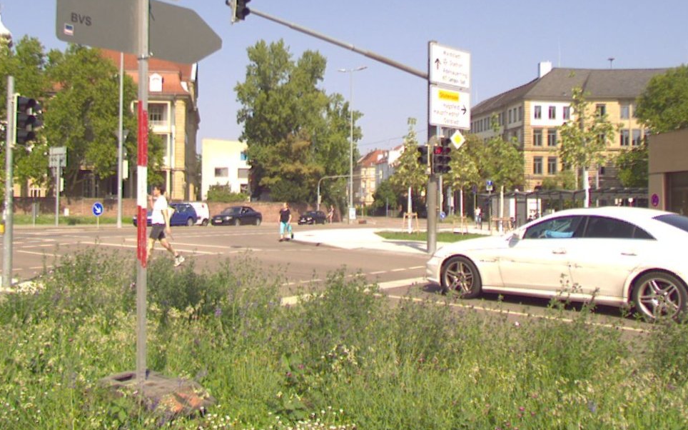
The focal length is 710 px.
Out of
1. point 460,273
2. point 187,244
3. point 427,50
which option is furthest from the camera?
point 187,244

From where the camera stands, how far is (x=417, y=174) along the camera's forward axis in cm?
3760

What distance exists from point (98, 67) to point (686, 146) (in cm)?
5793

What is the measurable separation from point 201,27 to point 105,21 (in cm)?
73

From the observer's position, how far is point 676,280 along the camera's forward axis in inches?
356

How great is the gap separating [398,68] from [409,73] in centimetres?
59

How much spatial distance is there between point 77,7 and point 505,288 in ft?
26.7

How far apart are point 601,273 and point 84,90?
67.3 meters

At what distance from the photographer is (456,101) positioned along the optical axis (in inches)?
860

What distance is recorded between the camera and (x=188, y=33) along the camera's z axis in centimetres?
432

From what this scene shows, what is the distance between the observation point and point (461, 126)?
2201 cm

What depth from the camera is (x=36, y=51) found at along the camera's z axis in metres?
72.1

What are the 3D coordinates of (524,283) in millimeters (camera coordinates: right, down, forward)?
(2505, 918, 10349)

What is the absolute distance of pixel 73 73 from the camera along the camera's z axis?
227 ft

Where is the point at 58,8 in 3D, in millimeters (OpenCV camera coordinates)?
(-1501, -1054, 3589)

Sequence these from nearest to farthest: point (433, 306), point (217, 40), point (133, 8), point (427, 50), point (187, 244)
point (133, 8)
point (217, 40)
point (433, 306)
point (427, 50)
point (187, 244)

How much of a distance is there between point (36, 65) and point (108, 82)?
7495 mm

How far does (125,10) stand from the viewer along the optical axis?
397 cm

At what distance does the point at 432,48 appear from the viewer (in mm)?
21109

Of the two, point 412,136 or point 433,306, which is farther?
point 412,136

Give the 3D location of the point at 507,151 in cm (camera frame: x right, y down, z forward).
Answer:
(710, -271, 3200)

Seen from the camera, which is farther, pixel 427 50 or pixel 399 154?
pixel 399 154

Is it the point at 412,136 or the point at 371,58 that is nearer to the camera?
the point at 371,58
